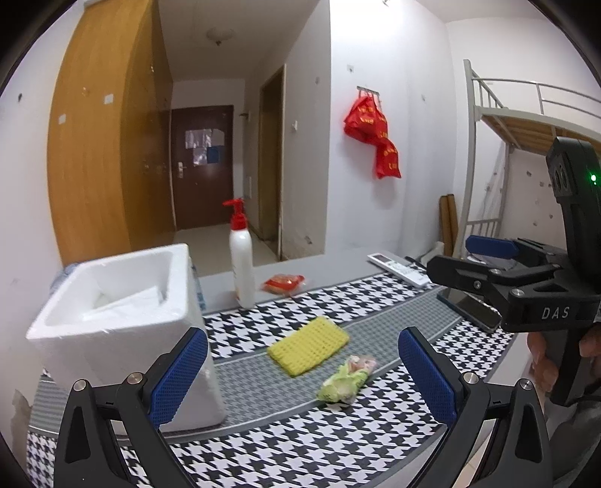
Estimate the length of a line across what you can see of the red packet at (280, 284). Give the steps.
Real size ≈ 8.2 cm
Edge pixels: (262, 284), (301, 285)
Apparent size = sqrt((301 - 262)^2 + (285 - 284)^2) = 39 px
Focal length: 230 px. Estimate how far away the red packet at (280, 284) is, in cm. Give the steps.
Distance = focal length * real size / apparent size = 230 * 8.2 / 39 = 48.4 cm
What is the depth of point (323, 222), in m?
1.55
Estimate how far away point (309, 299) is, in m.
0.46
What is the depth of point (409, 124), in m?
1.49
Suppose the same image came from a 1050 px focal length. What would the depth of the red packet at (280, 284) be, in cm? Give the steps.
Distance = focal length * real size / apparent size = 1050 * 8.2 / 39 = 220.8 cm
